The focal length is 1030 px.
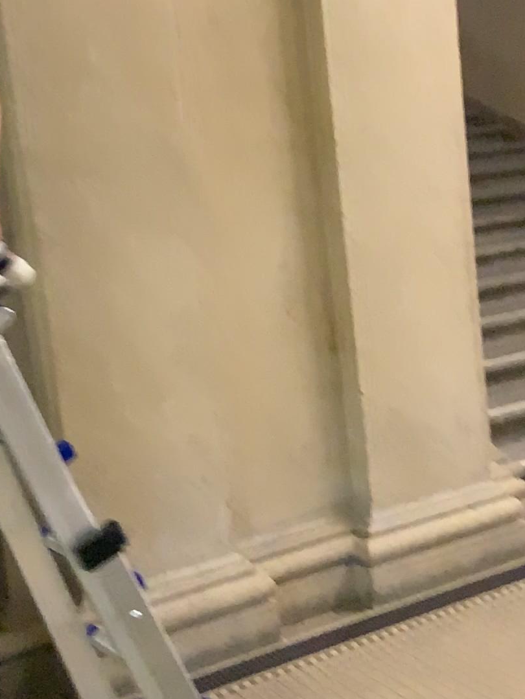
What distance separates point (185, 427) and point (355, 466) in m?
0.73

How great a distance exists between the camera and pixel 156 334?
10.6 feet

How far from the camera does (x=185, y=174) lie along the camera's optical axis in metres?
3.27

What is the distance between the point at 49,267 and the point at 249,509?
111cm

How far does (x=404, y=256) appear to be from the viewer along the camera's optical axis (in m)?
3.66

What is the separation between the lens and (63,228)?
302cm

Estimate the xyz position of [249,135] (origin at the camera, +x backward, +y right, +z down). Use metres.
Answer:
(-3.42, -0.05, -0.71)

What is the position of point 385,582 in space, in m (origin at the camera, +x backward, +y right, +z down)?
(-3.65, 0.43, 0.81)

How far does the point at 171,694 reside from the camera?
6.25 ft

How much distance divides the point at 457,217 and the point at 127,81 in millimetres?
1356

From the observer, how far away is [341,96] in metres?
3.46

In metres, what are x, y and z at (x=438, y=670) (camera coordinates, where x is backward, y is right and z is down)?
(-3.09, 0.52, 0.94)

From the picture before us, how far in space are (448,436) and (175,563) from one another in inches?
45.4

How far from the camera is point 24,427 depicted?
5.90 ft

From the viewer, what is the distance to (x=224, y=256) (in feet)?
11.1

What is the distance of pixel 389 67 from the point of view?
3.55 m
